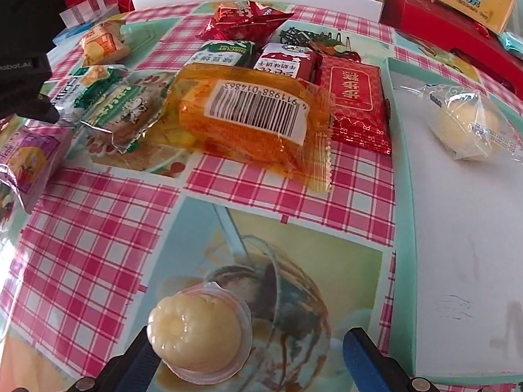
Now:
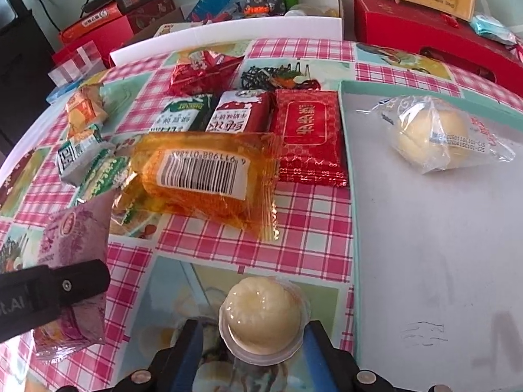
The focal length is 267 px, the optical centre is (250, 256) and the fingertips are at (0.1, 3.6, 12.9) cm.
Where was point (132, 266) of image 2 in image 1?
[153, 206]
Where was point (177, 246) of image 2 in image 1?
[210, 187]
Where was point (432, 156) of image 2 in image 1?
[475, 144]
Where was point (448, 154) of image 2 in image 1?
[490, 145]
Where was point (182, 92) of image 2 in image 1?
[222, 35]
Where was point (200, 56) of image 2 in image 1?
[246, 5]
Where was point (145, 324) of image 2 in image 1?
[166, 273]
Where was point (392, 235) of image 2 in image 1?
[430, 209]
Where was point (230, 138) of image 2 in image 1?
[293, 80]
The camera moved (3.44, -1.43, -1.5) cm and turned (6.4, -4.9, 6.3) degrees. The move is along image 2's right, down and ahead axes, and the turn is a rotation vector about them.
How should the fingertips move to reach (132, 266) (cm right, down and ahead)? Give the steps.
In image 1: (153, 206)
Lens distortion: too large to triangulate
Depth: about 17.0 cm
Right of the camera: about -8.1 cm
Down from the camera: about 0.7 cm
Offset = (right, down, depth) - fingertips = (-8.1, 0.7, 17.0) - (0.1, 3.6, 12.9) = (-8.2, -2.9, 4.1) cm
Would the fingertips close on that exact spot? no
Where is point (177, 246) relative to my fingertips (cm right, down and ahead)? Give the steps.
In image 1: (210, 187)
Lens distortion: small
Corrected for the turn = (210, 187) rotated by (-6.4, 4.9, -6.3) degrees = (228, 222)
Shift in x = 228 - 177 = 51 px
Pixels from centre = 228 - 250 = -22 px
Depth = (focal length * move right - pixels from centre * move ahead) / shift = (267 * 3.44 - (-22) * (-1.5)) / 51 = (918.48 - 33) / 51 = 885.48 / 51 = 17.4 cm
Right of the camera: about -4.9 cm
Down from the camera: about -0.7 cm
Offset = (right, down, depth) - fingertips = (-4.9, -0.7, 17.4) - (0.1, 3.6, 12.9) = (-5.0, -4.3, 4.5) cm
Would the fingertips close on that exact spot? no
